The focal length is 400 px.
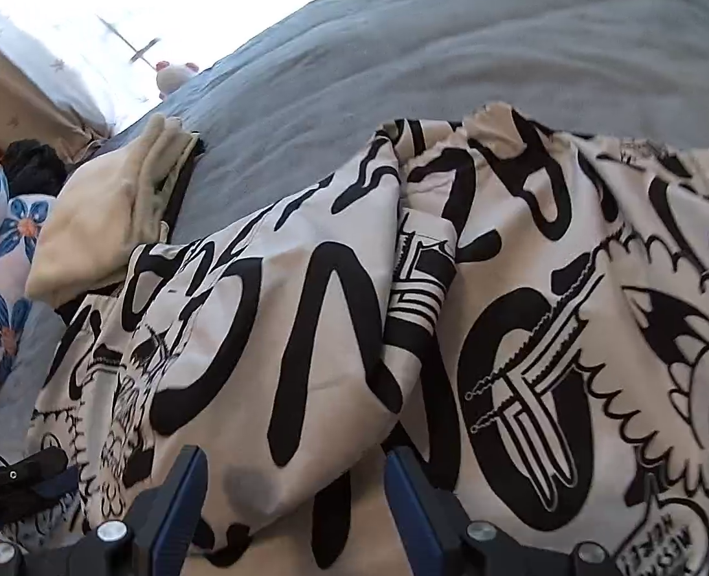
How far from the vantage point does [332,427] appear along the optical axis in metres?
0.13

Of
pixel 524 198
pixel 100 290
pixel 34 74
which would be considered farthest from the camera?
pixel 34 74

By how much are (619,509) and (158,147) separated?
0.60m

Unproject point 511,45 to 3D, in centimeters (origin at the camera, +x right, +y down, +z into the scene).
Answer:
(17.8, -26.8, 35.1)

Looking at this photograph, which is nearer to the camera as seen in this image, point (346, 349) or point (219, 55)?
point (346, 349)

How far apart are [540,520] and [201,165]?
57.3cm

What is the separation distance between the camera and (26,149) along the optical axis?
92.5 cm

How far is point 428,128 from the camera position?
0.27 m

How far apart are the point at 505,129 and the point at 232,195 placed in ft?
0.98

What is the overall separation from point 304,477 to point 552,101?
319 mm

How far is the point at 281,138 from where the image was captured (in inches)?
17.66

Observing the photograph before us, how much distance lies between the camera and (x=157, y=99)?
4.024 feet

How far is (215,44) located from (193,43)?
82 millimetres

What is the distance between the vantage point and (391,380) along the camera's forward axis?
14.0cm

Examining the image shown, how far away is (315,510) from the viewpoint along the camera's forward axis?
14.7 cm

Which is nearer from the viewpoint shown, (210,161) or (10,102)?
(210,161)

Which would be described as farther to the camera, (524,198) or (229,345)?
(524,198)

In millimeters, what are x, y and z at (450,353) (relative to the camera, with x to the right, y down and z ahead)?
(46, 30, 184)

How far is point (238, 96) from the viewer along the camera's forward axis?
2.037ft

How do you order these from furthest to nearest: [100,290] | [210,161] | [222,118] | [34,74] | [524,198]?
1. [34,74]
2. [222,118]
3. [210,161]
4. [100,290]
5. [524,198]

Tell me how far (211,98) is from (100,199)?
0.37m

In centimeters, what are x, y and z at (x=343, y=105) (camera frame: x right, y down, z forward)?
(-0.6, -20.9, 42.0)

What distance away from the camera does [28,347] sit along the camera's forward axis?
60.9 centimetres
